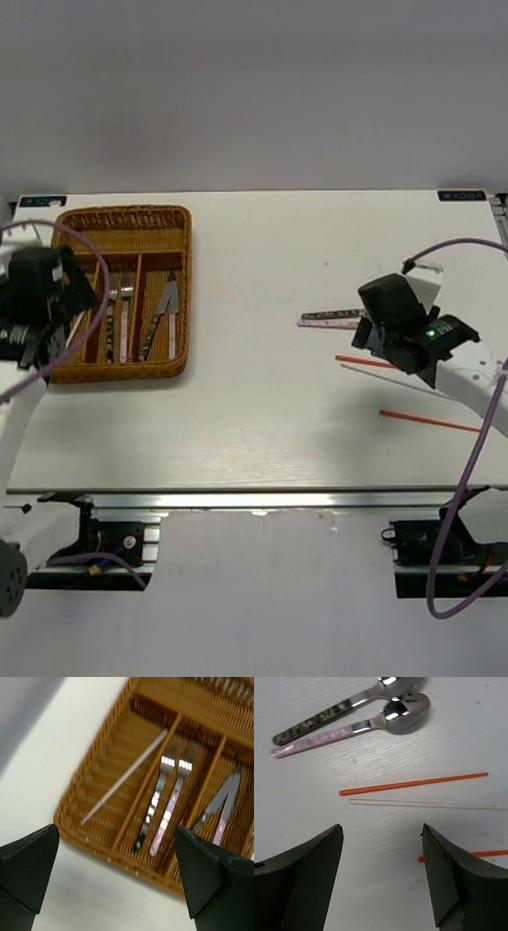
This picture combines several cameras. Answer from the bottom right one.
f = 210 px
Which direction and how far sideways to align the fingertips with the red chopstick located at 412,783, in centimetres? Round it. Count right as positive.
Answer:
3
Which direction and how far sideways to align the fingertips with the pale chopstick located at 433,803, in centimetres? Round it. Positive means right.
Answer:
6
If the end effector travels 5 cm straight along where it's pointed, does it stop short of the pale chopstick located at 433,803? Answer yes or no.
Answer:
Yes
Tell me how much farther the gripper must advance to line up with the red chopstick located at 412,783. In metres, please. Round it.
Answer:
0.11
